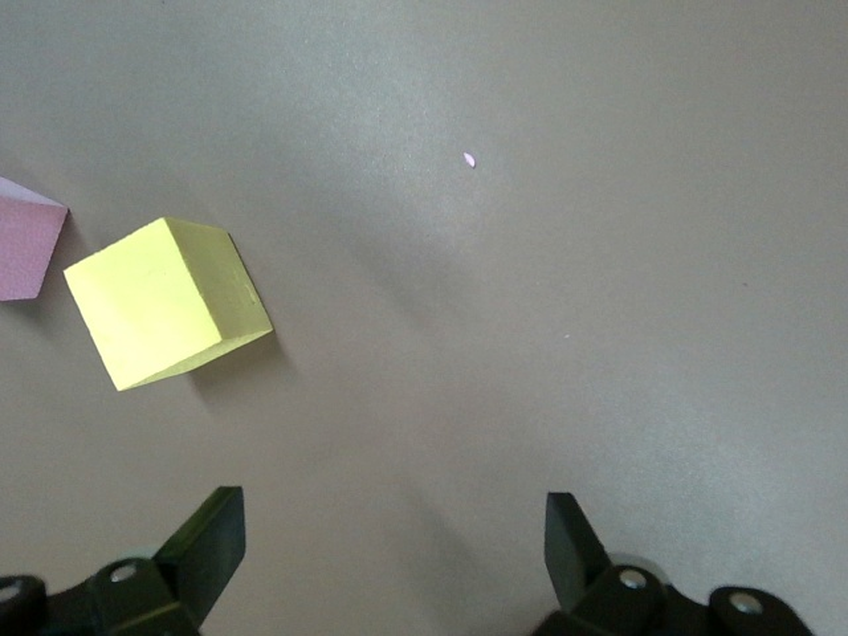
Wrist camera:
Suppose the bright pink block at (31,217) got nudged directly toward the yellow block at (166,298). Would it move to the right or left in the image?
Right
If you trim the photo inward from its right edge, which gets cut off first, the bright pink block at (31,217) or the yellow block at (166,298)?
The yellow block
